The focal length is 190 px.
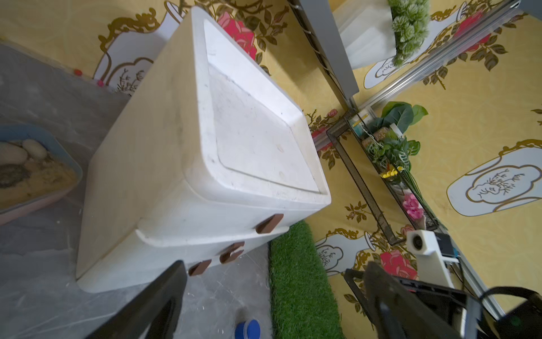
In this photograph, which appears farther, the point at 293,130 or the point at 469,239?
the point at 469,239

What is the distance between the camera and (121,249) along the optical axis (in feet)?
0.59

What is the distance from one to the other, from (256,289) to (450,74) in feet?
2.96

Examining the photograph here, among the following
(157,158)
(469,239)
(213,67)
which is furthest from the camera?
(469,239)

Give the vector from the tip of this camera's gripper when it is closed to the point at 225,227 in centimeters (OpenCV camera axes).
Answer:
(-5.2, 1.5, 11.5)

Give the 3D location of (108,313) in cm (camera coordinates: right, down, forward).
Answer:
(-20.3, 17.3, 23.3)

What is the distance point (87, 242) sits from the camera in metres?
0.23

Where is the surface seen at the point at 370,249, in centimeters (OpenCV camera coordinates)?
(35.6, 28.9, 69.0)

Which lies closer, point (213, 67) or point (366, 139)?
point (213, 67)

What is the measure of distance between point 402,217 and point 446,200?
0.13m

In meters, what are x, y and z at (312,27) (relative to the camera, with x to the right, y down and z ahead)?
(0.065, -0.207, 0.307)

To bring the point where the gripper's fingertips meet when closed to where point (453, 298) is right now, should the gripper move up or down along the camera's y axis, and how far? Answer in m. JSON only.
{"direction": "down", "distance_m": 0.096}

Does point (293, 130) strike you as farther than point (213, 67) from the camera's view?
Yes

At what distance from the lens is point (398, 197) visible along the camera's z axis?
22.81 inches

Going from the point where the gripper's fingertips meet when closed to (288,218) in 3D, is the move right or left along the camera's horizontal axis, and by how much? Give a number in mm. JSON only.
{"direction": "right", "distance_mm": 25}

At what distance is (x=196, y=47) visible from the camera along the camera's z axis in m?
0.17

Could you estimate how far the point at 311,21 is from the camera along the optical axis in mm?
294

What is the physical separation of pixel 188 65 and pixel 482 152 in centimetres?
82.5

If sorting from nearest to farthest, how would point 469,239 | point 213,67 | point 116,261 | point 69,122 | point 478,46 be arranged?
point 116,261, point 213,67, point 69,122, point 469,239, point 478,46

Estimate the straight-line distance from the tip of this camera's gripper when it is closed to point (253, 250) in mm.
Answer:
421

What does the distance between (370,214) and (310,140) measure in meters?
0.49

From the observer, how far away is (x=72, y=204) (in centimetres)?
25.7

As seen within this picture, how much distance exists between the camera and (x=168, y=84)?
18.6 centimetres

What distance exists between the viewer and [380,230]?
684 millimetres

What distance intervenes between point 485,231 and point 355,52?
61.0 cm

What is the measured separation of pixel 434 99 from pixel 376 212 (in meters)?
0.43

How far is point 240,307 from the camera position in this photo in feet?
1.23
